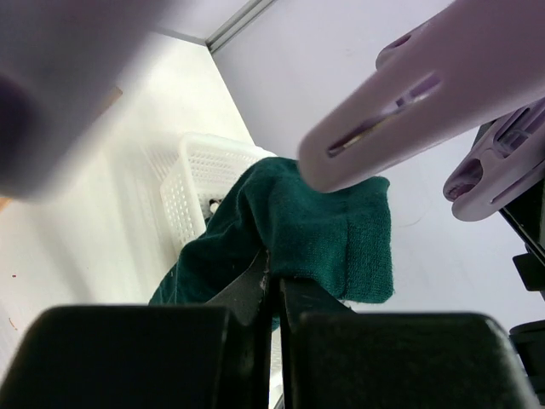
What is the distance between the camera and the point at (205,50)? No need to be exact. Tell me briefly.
Estimated at 794 millimetres.
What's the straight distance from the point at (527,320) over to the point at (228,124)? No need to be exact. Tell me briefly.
Somewhere around 770 millimetres.
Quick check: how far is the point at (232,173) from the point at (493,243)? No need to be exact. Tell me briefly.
Close to 555 millimetres.
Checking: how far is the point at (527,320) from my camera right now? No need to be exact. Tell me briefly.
Maybe 700 millimetres.
